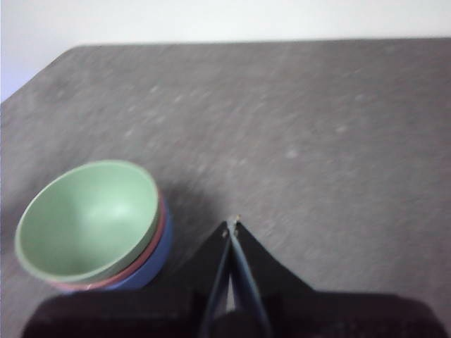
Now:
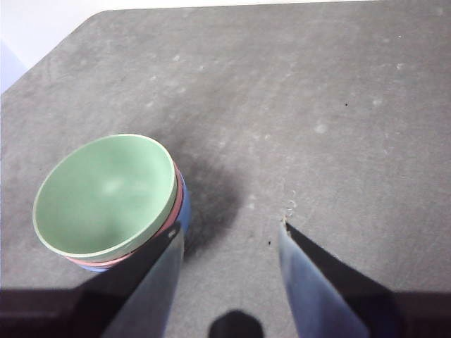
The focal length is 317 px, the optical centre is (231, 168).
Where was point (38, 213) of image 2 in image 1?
[22, 240]
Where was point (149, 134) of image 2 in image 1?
[129, 161]
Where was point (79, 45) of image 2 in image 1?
[56, 77]
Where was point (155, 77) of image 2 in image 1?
[133, 107]
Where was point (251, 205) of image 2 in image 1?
hidden
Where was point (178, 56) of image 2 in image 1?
[155, 88]
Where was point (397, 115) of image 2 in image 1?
[358, 141]
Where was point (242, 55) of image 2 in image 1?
[216, 88]
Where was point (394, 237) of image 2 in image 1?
[362, 250]
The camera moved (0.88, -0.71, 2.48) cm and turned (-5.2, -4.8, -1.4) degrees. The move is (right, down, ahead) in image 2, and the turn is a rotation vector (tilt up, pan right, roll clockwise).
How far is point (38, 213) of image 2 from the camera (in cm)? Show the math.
In image 1: (22, 240)
Lens distortion: small
Corrected for the turn = (22, 240) rotated by (5.2, 4.8, 1.4) degrees = (60, 203)
Shift in x = 60 - 38 = 22 px
Pixels from centre = 60 - 231 = -171 px
Depth = (focal length * move right - pixels from centre * move ahead) / shift = (317 * 0.88 - (-171) * 2.48) / 22 = (278.96 - (-424.08)) / 22 = 703.04 / 22 = 32.0 cm
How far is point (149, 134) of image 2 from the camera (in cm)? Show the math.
In image 1: (129, 161)
Lens distortion: small
Corrected for the turn = (129, 161) rotated by (5.2, 4.8, 1.4) degrees = (158, 130)
Shift in x = 158 - 149 = 9 px, too small to triangulate
Depth by eye ≈ 54.0 cm
